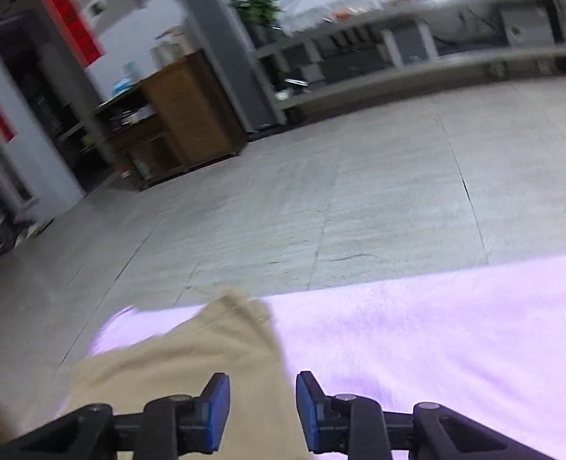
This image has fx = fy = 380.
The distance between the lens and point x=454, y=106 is 1.56 meters.
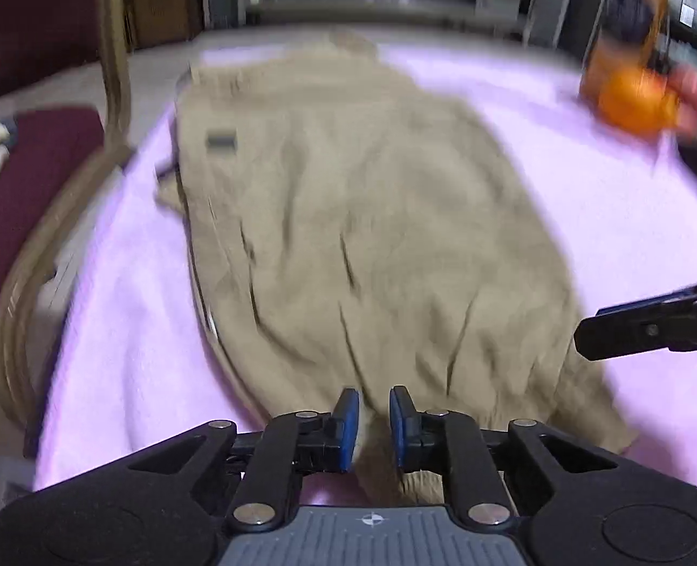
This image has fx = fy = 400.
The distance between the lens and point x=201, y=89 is 0.40 meters.
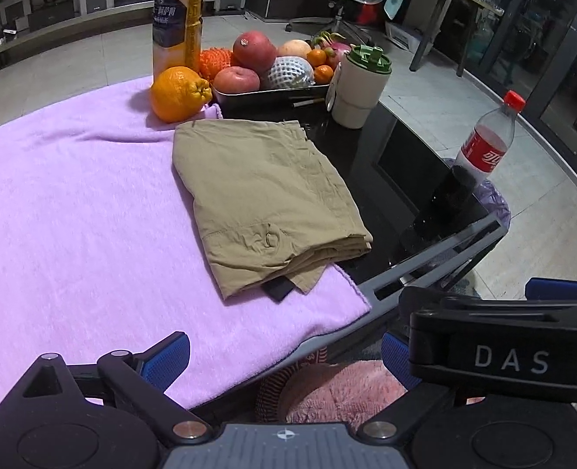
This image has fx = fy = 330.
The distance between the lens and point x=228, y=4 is 2.04 meters.
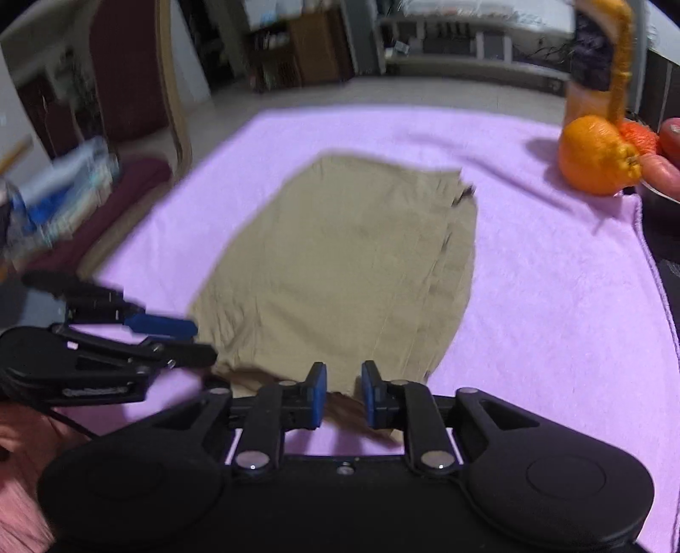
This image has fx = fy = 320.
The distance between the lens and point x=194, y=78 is 2.75 meters.
